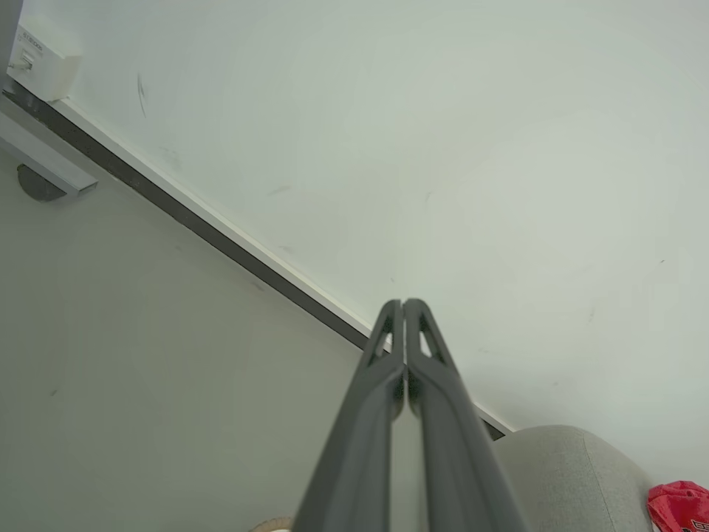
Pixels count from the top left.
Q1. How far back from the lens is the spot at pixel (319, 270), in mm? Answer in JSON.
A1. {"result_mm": 750}

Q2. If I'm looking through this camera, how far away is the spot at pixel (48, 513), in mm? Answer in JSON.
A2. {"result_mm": 379}

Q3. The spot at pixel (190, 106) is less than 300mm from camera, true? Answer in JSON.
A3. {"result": false}

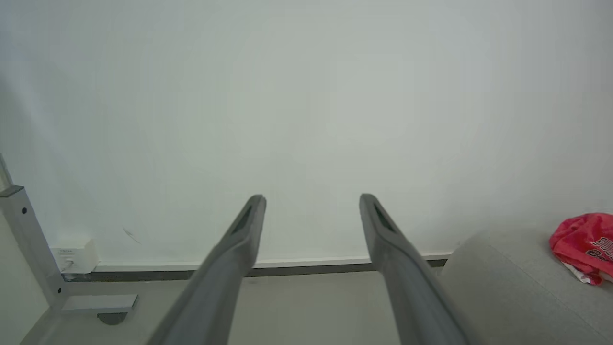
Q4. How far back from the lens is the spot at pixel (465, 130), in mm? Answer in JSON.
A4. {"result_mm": 678}

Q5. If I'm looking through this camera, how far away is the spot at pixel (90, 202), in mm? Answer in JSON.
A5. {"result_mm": 585}

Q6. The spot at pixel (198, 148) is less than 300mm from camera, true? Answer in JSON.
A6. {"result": false}

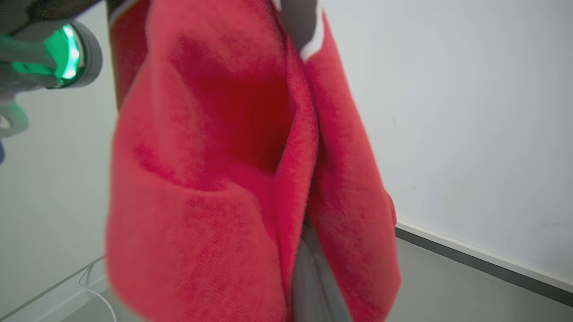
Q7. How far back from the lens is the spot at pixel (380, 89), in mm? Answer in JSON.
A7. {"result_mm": 538}

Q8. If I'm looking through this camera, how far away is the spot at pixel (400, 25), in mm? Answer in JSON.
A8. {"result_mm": 449}

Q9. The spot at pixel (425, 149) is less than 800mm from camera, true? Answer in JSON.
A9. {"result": true}

